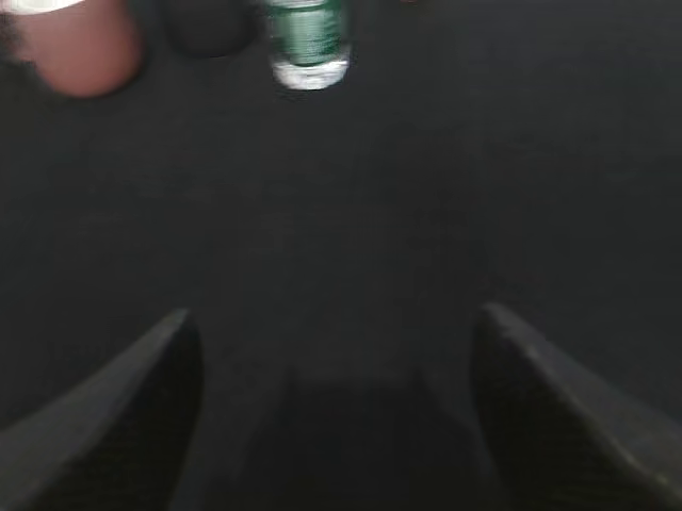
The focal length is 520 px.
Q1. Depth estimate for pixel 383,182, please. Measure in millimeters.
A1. About 339mm.

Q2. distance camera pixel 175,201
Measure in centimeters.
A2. About 34.1cm.

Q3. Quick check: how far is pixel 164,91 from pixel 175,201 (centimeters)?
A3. About 12.4cm.

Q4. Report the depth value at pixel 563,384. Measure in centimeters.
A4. About 8.4cm.

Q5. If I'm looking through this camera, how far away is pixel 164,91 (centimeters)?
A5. About 41.6cm.

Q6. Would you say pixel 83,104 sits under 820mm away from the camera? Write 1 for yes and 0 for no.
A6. 1

